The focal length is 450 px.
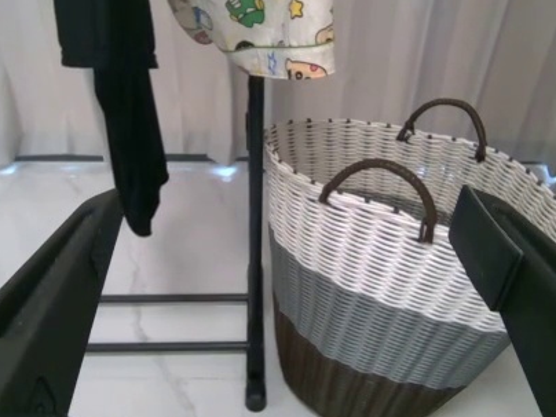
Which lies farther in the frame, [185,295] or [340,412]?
[185,295]

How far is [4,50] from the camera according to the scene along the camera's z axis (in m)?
1.421

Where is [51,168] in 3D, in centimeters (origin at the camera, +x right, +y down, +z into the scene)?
(-82.2, -14.5, 157.5)

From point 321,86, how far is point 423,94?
0.350 meters

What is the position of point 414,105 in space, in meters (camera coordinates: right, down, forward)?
(0.465, -0.353, 1.552)

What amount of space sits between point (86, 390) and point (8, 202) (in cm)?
81.1

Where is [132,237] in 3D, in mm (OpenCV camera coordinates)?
(-422, 84, 1275)

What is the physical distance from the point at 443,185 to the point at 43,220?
112.6 cm

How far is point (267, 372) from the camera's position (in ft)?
2.986

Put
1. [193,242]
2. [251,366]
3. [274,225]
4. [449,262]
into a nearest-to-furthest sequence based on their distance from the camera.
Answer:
[449,262] → [274,225] → [251,366] → [193,242]

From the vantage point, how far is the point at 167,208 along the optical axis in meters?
1.408

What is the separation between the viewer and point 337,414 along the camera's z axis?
791mm

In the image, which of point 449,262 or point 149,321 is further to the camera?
point 149,321

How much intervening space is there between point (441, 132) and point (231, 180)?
760mm

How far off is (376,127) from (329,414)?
1.757 feet

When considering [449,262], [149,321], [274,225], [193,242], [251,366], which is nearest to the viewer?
[449,262]

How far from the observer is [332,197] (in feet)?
2.018

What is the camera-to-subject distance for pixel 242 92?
1502mm

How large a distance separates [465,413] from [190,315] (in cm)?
60.5

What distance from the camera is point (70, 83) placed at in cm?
150.7

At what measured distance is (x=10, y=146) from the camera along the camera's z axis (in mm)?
1552

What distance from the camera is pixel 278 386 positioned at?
87.9 cm
